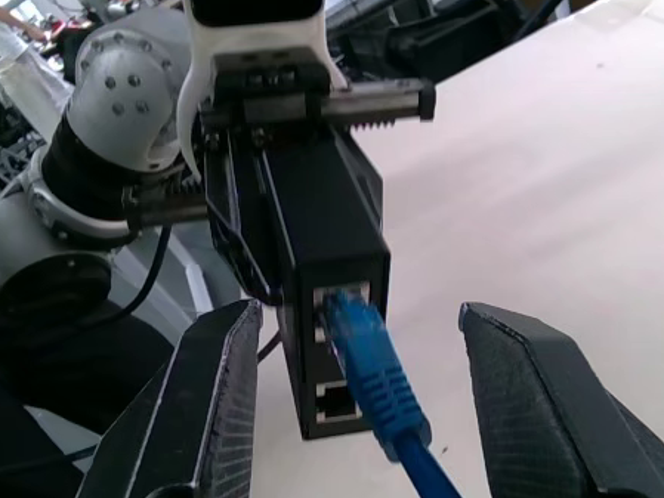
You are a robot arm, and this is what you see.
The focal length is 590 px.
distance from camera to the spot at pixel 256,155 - 6.0 in
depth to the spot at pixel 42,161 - 11.2 in
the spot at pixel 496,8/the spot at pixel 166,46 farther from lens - The spot at pixel 496,8
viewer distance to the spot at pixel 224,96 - 6.4 in
